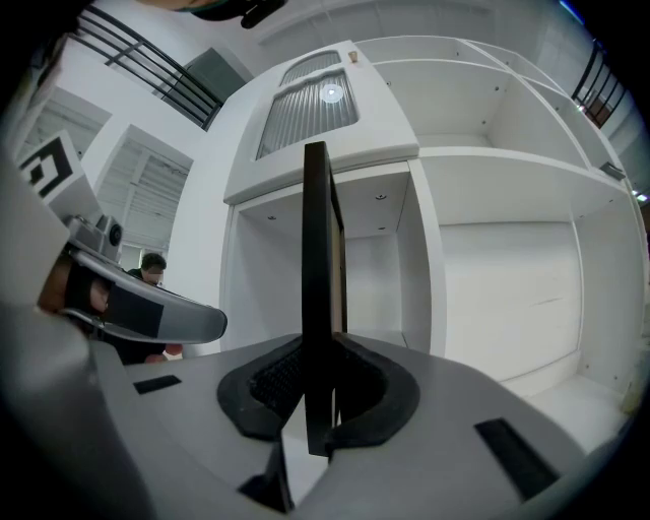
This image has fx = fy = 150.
[INFO] farther of the spot at pixel (283, 186) and the spot at pixel (250, 220): The spot at pixel (250, 220)
[INFO] the spot at pixel (276, 310) rearward offset from the spot at pixel (428, 195): 175 mm
[INFO] range to the spot at pixel (325, 271): 94 mm
[INFO] sensor-to-spot at pixel (372, 207) distance: 234 mm
[INFO] the spot at pixel (235, 257) range from camera: 223 mm
[INFO] estimated 3D distance, the spot at pixel (428, 195) to the spot at pixel (325, 271): 133 mm
[INFO] the spot at pixel (276, 310)–the spot at pixel (372, 207) distance: 273 mm
